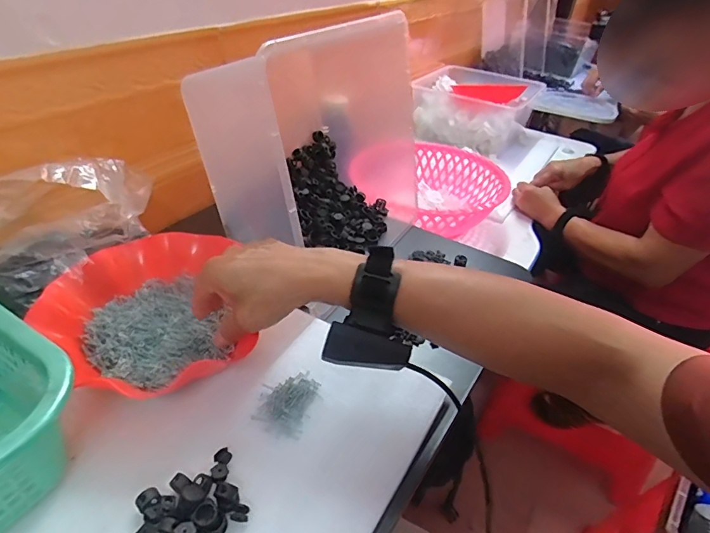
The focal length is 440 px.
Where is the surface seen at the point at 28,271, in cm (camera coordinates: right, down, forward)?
(-33.4, 0.5, 45.2)

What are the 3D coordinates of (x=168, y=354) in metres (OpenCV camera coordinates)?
(-0.183, 0.086, 0.431)

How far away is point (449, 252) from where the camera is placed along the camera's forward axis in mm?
638

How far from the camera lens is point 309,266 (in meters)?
0.359

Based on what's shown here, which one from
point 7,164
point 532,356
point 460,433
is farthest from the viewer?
point 460,433

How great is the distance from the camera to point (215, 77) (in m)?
0.422

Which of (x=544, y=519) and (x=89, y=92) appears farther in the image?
(x=544, y=519)

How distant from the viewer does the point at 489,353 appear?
1.140 ft

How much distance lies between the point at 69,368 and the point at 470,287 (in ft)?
0.988

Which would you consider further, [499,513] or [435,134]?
[435,134]

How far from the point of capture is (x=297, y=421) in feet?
1.327

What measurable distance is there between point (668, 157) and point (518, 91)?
438 mm

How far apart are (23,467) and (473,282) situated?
1.137 ft

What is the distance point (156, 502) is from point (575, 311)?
0.348m

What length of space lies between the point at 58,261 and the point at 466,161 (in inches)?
30.01

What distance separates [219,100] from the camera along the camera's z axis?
44.1 centimetres

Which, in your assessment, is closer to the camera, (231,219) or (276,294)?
(276,294)

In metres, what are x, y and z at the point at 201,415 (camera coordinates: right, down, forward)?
(-0.140, 0.135, 0.401)

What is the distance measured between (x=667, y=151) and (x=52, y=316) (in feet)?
3.469

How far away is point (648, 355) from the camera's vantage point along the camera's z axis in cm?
29.7

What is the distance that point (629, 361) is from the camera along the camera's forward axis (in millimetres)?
298

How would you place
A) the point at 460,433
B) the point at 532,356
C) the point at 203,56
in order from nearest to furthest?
the point at 532,356 → the point at 203,56 → the point at 460,433

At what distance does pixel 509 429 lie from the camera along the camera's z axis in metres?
1.127
